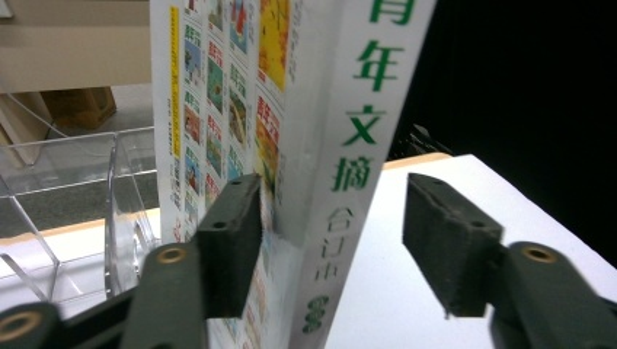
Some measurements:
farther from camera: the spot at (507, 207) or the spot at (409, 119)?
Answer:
spot at (409, 119)
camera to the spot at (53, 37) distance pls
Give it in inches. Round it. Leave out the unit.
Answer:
44
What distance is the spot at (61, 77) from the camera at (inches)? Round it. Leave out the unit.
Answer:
47
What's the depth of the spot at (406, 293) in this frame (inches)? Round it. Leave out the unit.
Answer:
11
